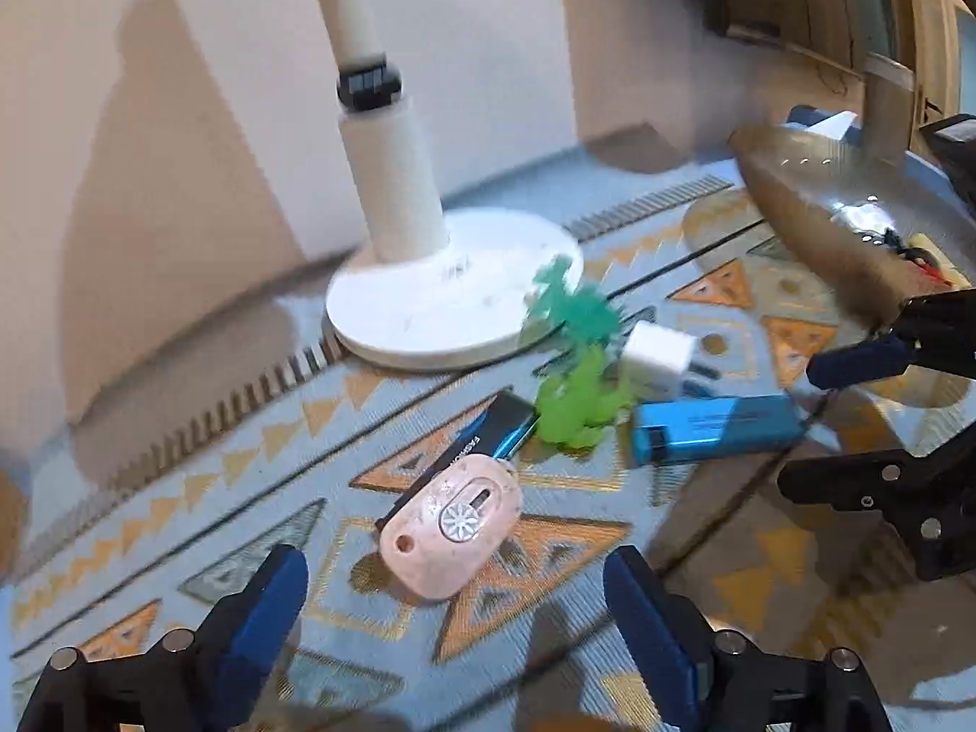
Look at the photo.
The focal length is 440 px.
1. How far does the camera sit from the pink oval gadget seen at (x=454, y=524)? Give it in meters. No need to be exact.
The camera is 0.15 m from the pink oval gadget seen at (x=454, y=524).
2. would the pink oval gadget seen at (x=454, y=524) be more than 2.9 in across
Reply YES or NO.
NO
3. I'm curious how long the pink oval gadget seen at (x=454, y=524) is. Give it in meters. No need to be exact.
Around 0.06 m long.
